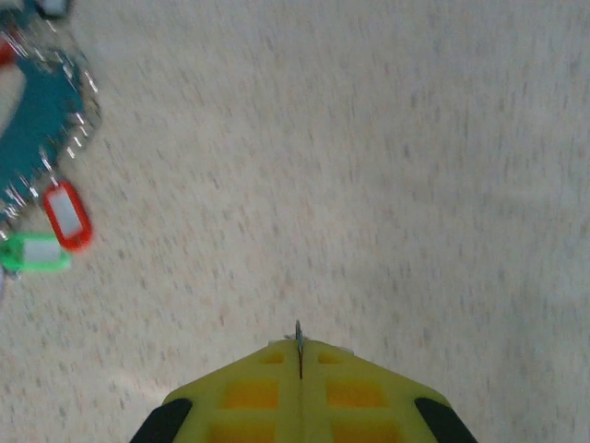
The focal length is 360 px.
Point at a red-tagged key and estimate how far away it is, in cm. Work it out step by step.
Pixel: (62, 202)
Edges: (50, 224), (84, 209)
Apparent size = sqrt((84 - 50)^2 + (224 - 209)^2) = 37 px
Physical size ≈ 2.4 cm
Distance from the camera = focal length * physical size / apparent size = 360 * 2.4 / 37 = 23.4 cm
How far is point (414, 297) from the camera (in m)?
0.193
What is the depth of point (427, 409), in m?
0.059
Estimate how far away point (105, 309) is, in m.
0.217
